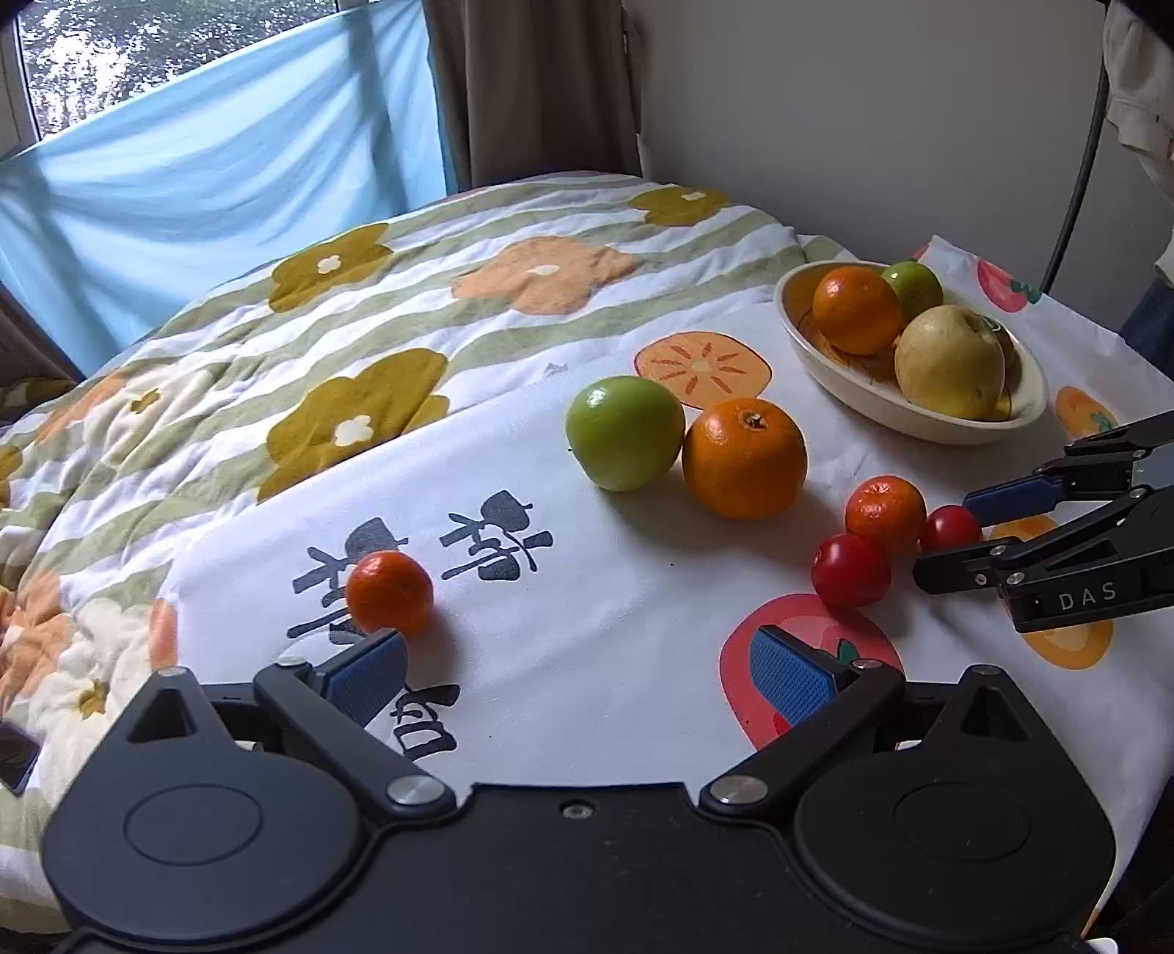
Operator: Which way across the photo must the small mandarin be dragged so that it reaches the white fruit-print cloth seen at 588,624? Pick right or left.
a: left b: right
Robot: b
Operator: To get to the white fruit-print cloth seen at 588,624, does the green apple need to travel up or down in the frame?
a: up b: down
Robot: b
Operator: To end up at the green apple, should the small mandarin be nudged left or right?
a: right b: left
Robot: a
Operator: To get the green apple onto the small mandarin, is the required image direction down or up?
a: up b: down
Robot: b
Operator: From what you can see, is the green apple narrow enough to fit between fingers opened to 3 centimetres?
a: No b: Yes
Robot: a
